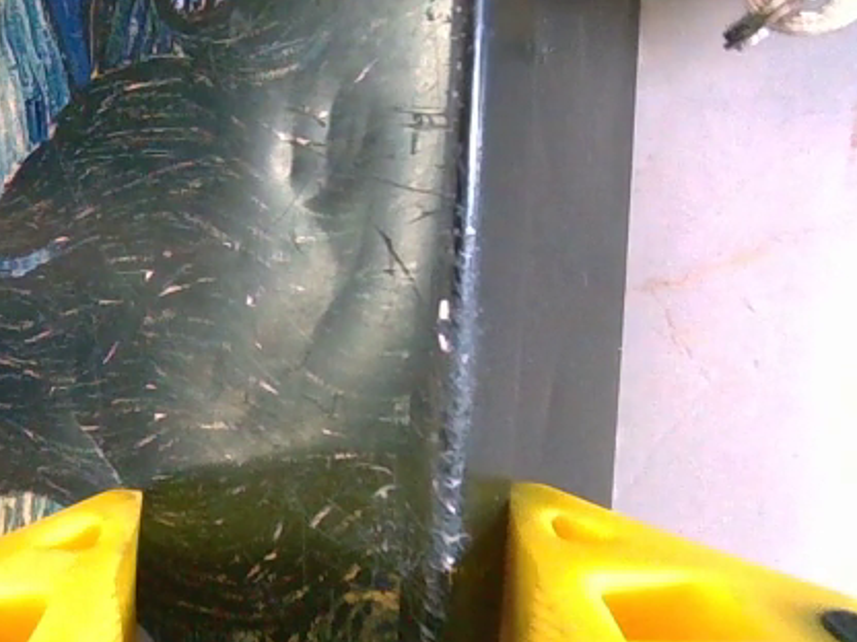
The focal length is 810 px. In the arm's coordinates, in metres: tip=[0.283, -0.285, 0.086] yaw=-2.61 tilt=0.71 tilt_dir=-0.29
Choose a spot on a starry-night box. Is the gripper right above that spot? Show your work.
Starry-night box: pixel (66, 155)
Going straight down, the gripper lands at: (327, 536)
Gap right in the image ≈ -0.026 m
Gap up in the image ≈ 0.044 m
Image right, in the arm's axes = (cos(yaw), sin(yaw)) = (cos(-2.61), sin(-2.61)) = (-0.862, -0.507)
Image up, in the arm's axes = (-sin(yaw), cos(yaw)) = (0.507, -0.862)
Move = gap right × image right + gap up × image up = -0.026 × (-0.862, -0.507) + 0.044 × (0.507, -0.862) = (0.045, -0.025) m
Goal = tip + move = (0.283, -0.285) + (0.045, -0.025) = (0.328, -0.310) m
Distance to move = √(0.045² + (-0.025)²) = 0.051 m
Lined up (within 0.02 m)? 0.051 ≥ 0.02, so no
